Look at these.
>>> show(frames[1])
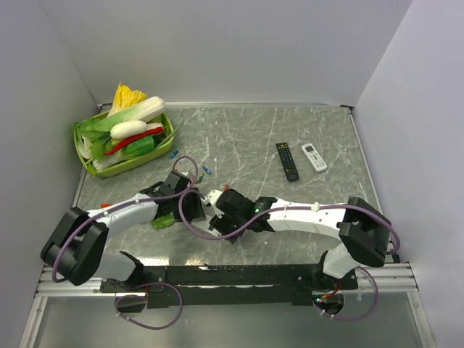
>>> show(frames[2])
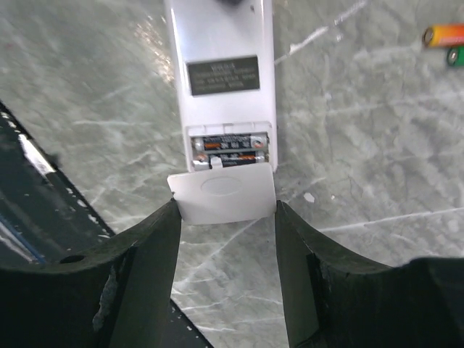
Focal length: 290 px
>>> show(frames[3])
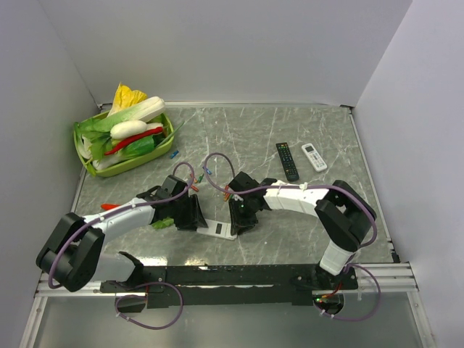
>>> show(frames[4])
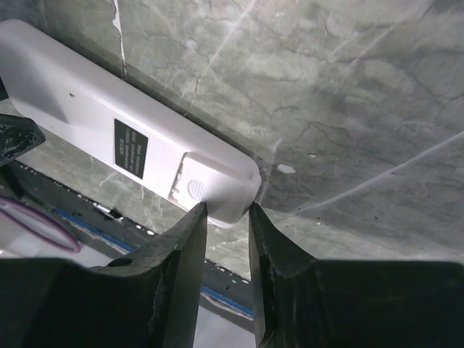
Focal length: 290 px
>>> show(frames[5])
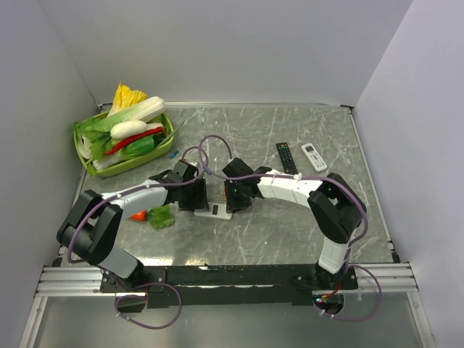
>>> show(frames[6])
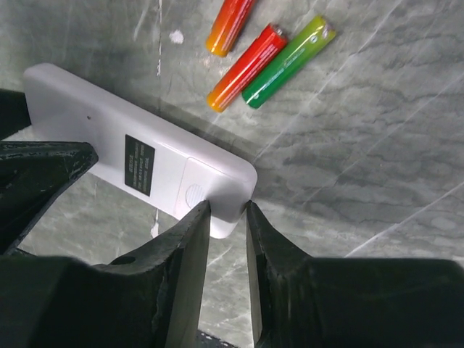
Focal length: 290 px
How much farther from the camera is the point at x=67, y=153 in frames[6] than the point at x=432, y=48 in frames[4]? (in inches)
2.2 inches
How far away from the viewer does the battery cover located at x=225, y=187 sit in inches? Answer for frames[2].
5.5 inches
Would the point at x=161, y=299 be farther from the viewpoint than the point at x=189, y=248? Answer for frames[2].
Nope
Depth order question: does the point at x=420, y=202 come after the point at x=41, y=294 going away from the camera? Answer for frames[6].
Yep
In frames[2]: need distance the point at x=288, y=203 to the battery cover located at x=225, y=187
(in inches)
2.6 inches
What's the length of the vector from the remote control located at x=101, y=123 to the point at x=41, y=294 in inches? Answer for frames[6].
5.0 inches
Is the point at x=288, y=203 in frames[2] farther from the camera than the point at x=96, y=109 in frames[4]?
Yep
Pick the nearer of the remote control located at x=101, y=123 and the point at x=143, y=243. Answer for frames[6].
The remote control located at x=101, y=123
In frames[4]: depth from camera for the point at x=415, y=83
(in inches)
3.3 inches
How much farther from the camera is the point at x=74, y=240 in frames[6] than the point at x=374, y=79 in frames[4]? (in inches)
6.7 inches
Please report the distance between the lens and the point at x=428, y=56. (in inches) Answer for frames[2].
6.1 inches
